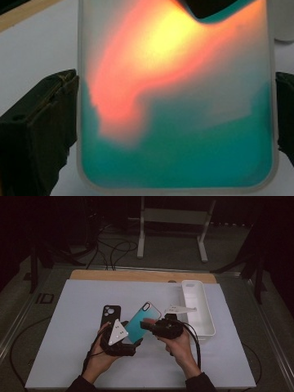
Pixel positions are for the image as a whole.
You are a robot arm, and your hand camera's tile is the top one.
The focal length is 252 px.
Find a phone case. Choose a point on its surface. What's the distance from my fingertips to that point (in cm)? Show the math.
Where the fingertips would meet: pixel (171, 94), depth ~ 11.4 cm
Phone case: pixel (177, 82), depth ~ 9.3 cm
Forward = object depth - fingertip depth = 9.3 - 11.4 = -2.1 cm
Right of the fingertips ~ 0.0 cm
Down from the fingertips ~ -0.6 cm
Straight-line distance = sqrt(forward**2 + right**2 + down**2) = sqrt((-2.1)**2 + 0.0**2 + (-0.6)**2) = 2.2 cm
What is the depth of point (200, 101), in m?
0.09
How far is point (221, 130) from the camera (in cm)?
9.0
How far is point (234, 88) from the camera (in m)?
0.09
